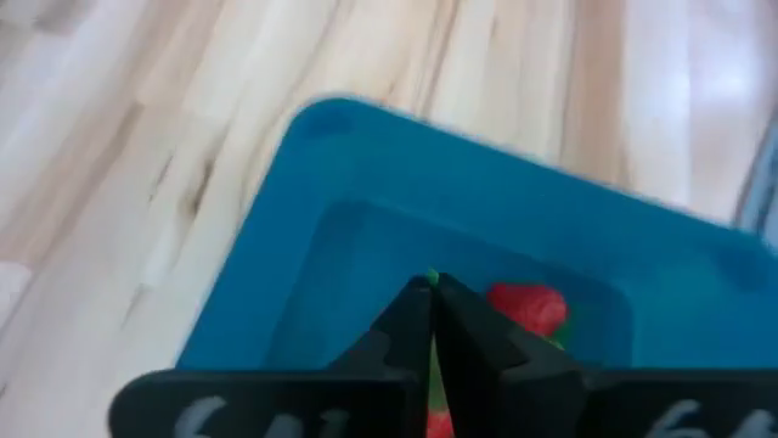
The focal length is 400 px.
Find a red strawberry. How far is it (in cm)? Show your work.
Pixel: (530, 303)
Endpoints: (493, 286), (565, 322)
Apparent size = sqrt((565 - 493)**2 + (322 - 286)**2) = 80 px
Physical size ~ 3.3 cm
Distance = focal length * physical size / apparent size = 400 * 3.3 / 80 = 16.5 cm
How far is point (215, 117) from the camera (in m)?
0.206
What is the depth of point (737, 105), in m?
0.254
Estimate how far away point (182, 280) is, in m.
0.179
